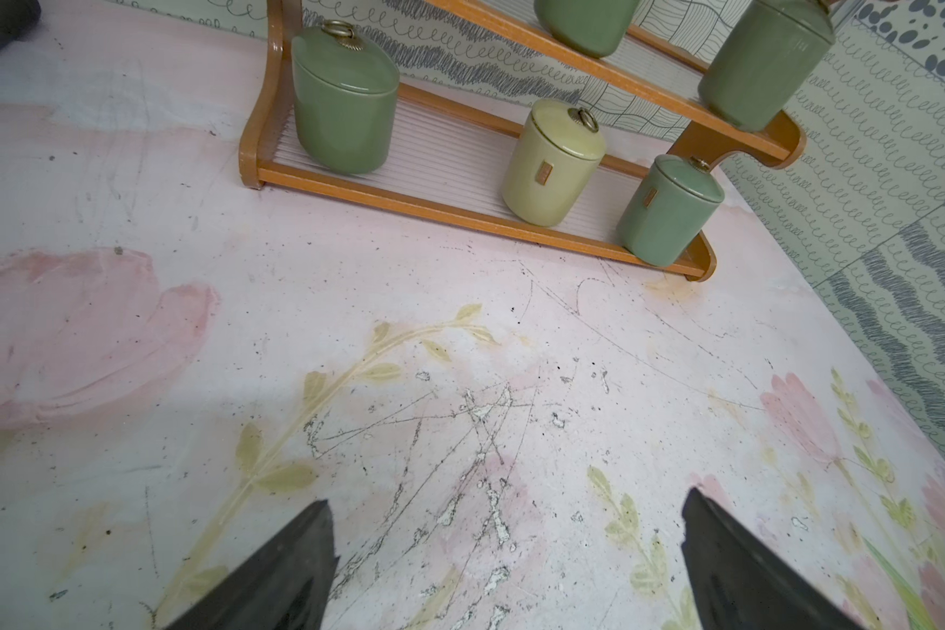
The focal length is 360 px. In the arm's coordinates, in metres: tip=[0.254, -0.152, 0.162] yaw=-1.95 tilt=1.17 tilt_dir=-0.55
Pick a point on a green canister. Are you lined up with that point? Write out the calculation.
Green canister: at (678, 196)
Where the gripper would land if lowered straight down: (413, 575)
Error right in the picture ≈ 0.191 m
Error up in the picture ≈ 0.286 m
Picture right, in the arm's axes = (cos(yaw), sin(yaw)) = (cos(-1.95), sin(-1.95)) = (-0.370, -0.929)
Picture up, in the arm's axes = (-sin(yaw), cos(yaw)) = (0.929, -0.370)
Move = error right × picture right + error up × picture up = 0.191 × (-0.370, -0.929) + 0.286 × (0.929, -0.370) = (0.195, -0.283) m
Target = tip + move = (0.254, -0.152) + (0.195, -0.283) = (0.449, -0.435) m
Length of the move = √(0.195² + (-0.283)²) = 0.344 m
Lined up (within 0.02 m)? 0.344 ≥ 0.02, so no
